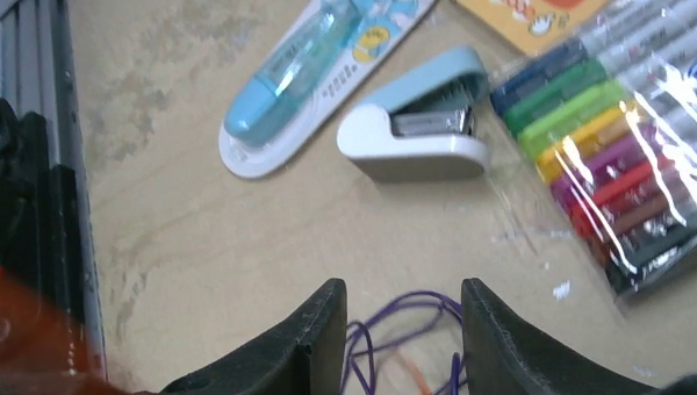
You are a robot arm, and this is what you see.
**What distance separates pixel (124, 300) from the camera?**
about 12.0 inches

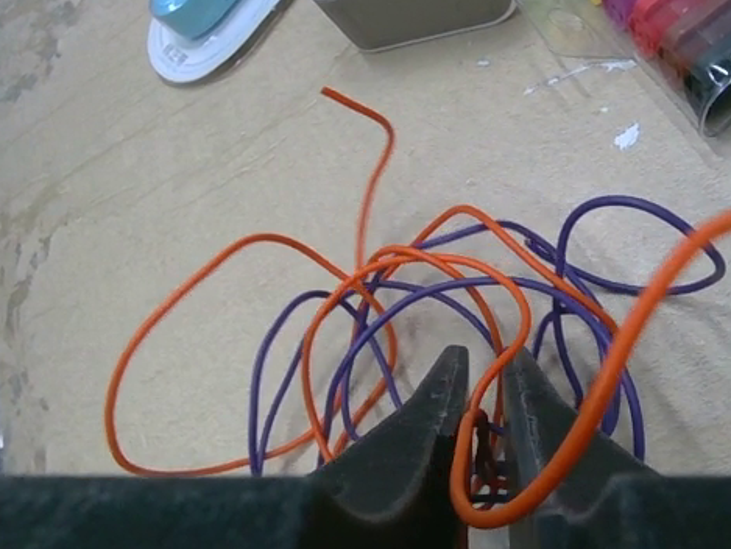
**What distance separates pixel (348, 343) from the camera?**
about 7.4 inches

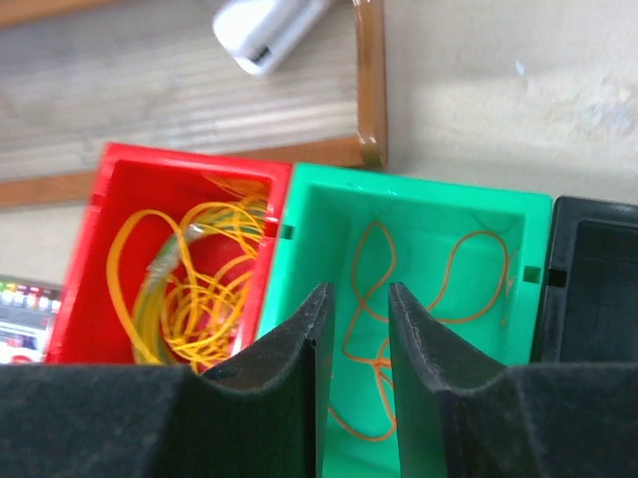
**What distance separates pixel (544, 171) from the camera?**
about 9.8 inches

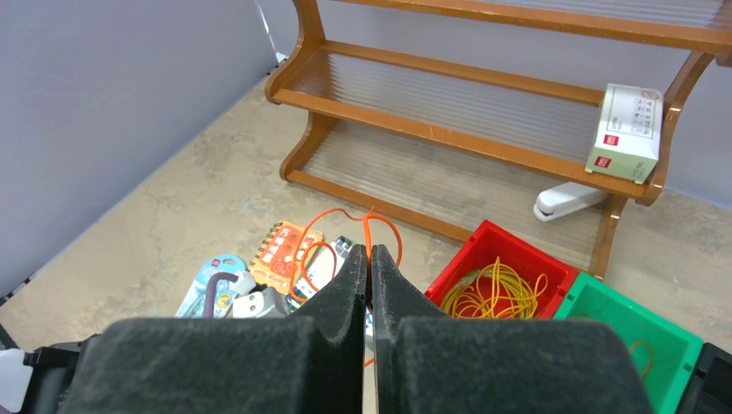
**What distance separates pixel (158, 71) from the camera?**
about 27.0 inches

